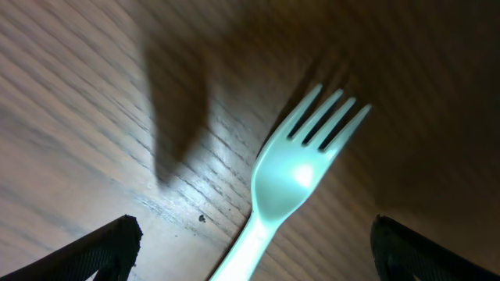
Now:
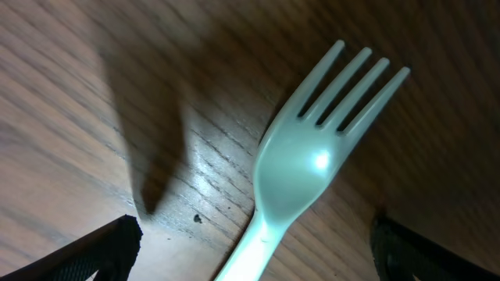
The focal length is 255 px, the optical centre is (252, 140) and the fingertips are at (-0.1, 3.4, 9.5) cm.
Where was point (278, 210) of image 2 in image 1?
[270, 213]
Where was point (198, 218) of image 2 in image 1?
[203, 218]
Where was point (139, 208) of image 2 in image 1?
[153, 208]
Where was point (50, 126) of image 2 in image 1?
[82, 137]
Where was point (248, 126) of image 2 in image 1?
[247, 142]
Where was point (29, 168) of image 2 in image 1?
[60, 172]
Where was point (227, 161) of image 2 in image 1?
[230, 170]
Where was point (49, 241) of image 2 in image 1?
[70, 236]
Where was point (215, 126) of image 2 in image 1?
[221, 140]
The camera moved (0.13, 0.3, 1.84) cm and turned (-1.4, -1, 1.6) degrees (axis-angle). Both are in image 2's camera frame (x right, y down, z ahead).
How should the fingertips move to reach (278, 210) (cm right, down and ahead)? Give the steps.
Match in image 1: (270, 213)
Lens distortion: small
Without the rotation = (270, 213) rotated by (1.4, 1, -1.6) degrees = (276, 206)
Shift in y = 206 - 210 = -4 px, too small to triangulate
Depth by eye ≈ 8.7 cm
Right of the camera = (x - centre x) * depth / focal length = (278 - 252) * 8.7 / 255 = 0.9 cm
Down from the camera = (y - centre y) * depth / focal length = (210 - 140) * 8.7 / 255 = 2.4 cm
Offset = (right, down, depth) - fingertips = (0.9, 2.4, 8.7) - (-0.1, 3.4, 9.5) = (1.0, -1.0, -0.8) cm
Would closing now pinch that exact spot? maybe
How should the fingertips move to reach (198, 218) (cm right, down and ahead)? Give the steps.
Match in image 1: (203, 218)
Lens distortion: small
Without the rotation = (203, 218) rotated by (1.4, 1, -1.6) degrees = (210, 212)
Shift in x = 210 - 198 = 12 px
Pixels from centre = 210 - 252 = -42 px
Depth = (focal length * move right - pixels from centre * move ahead) / shift = (255 * 0.13 - (-42) * 1.84) / 12 = (33.15 - (-77.28)) / 12 = 110.43 / 12 = 9.2 cm
Right of the camera = (x - centre x) * depth / focal length = (198 - 252) * 9.2 / 255 = -1.9 cm
Down from the camera = (y - centre y) * depth / focal length = (218 - 140) * 9.2 / 255 = 2.8 cm
Offset = (right, down, depth) - fingertips = (-1.9, 2.8, 9.2) - (-0.1, 3.4, 9.5) = (-1.8, -0.6, -0.3) cm
Would closing now pinch that exact spot? yes
